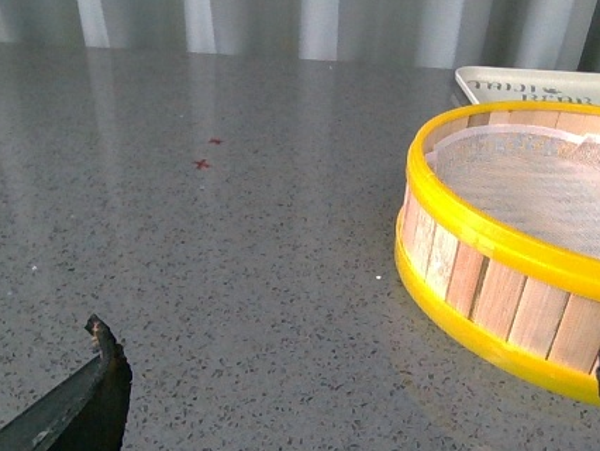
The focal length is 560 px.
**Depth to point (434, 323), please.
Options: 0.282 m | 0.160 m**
0.282 m

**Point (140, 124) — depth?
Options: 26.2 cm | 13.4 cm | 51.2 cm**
51.2 cm

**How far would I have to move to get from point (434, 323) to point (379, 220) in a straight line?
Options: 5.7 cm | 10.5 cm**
10.5 cm

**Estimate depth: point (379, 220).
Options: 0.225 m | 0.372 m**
0.372 m

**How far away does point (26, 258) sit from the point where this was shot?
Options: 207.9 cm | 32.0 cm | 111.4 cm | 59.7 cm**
32.0 cm

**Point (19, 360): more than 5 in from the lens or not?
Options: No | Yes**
Yes

